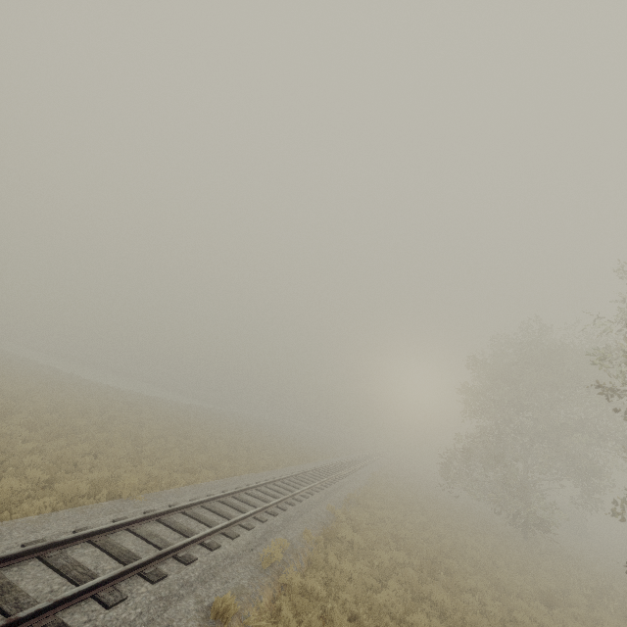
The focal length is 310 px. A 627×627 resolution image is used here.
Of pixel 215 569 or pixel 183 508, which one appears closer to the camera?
pixel 215 569

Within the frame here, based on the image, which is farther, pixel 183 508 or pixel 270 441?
pixel 270 441

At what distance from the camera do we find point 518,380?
80.1ft

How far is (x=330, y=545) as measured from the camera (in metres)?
12.5

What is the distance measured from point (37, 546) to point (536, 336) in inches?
1293

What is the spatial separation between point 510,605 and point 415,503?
15442mm

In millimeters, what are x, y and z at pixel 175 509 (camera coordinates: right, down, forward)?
(-4260, 6080, 9703)

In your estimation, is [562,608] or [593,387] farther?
[593,387]

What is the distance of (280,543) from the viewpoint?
9.50 m

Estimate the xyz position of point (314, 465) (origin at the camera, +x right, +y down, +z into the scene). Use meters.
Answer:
(0.13, 13.04, 26.84)

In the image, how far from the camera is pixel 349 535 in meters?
12.9

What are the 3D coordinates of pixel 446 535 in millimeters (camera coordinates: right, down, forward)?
(7887, 13183, 18625)

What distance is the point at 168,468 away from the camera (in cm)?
1420

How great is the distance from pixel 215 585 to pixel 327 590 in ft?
11.6

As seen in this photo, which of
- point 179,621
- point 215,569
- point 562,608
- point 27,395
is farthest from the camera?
point 27,395

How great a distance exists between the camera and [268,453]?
27281 mm

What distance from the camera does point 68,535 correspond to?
6.67 metres

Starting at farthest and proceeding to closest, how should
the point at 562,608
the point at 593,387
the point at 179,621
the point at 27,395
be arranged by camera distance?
1. the point at 593,387
2. the point at 27,395
3. the point at 562,608
4. the point at 179,621

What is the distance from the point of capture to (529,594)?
1288 cm

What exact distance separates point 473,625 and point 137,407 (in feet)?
95.3
